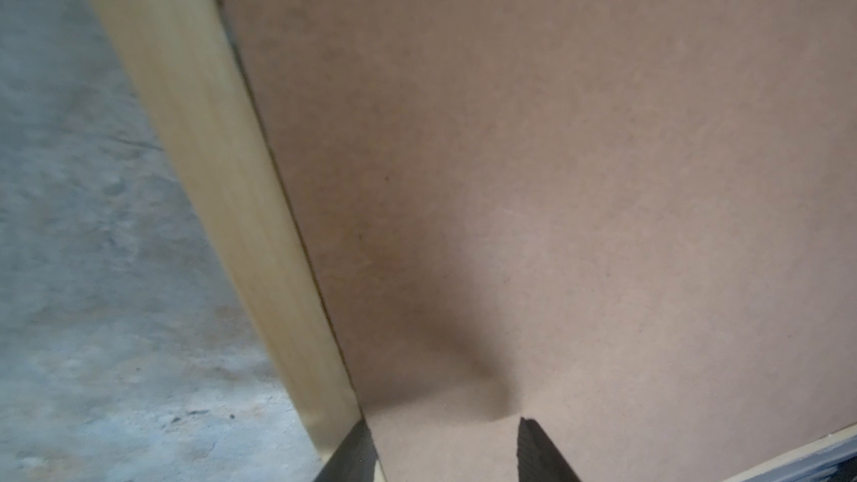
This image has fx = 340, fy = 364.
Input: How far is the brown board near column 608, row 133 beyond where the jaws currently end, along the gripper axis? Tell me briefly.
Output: That'd be 1.3 centimeters.
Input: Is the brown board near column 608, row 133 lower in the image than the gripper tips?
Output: No.
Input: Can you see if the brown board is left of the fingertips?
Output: No
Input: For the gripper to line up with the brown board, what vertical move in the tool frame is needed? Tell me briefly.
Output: 7.4 centimeters up in the tool frame.
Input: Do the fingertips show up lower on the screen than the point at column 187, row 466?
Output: No.
